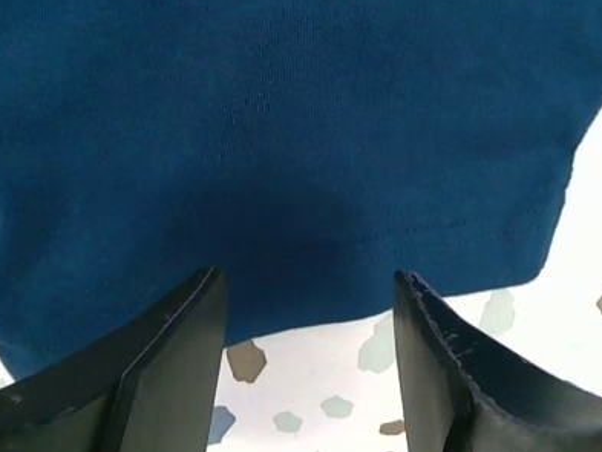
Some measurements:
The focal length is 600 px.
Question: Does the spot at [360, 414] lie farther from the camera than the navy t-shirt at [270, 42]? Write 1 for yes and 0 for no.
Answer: 1

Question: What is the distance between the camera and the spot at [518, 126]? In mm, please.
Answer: Roughly 162 mm.

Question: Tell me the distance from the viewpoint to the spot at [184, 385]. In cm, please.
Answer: Close to 11 cm.

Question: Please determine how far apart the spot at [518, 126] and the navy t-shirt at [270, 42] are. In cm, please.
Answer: ~7 cm

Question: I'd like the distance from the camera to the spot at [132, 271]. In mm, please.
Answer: I'd estimate 162 mm.

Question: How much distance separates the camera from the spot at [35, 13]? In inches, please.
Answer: About 5 in.

